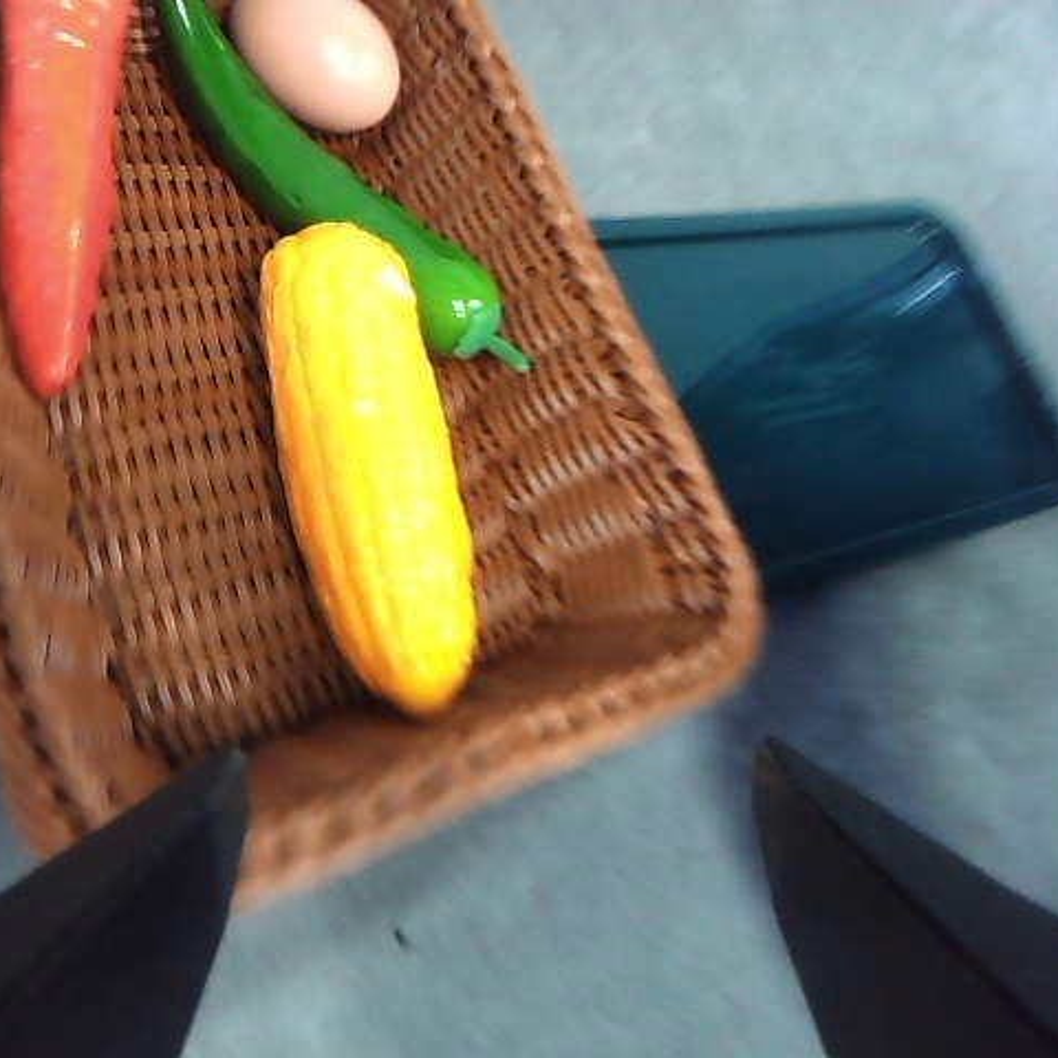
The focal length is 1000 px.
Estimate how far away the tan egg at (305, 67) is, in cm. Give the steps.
Actual size ~ 4.8 cm
Edge pixels: (252, 67), (397, 67)
Size in pixels = 397 - 252 = 145 px
Distance from the camera = focal length * actual size / size in pixels = 1000 * 4.8 / 145 = 33.1 cm
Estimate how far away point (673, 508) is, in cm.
29.6
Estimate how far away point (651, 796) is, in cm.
32.1
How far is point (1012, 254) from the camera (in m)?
0.534
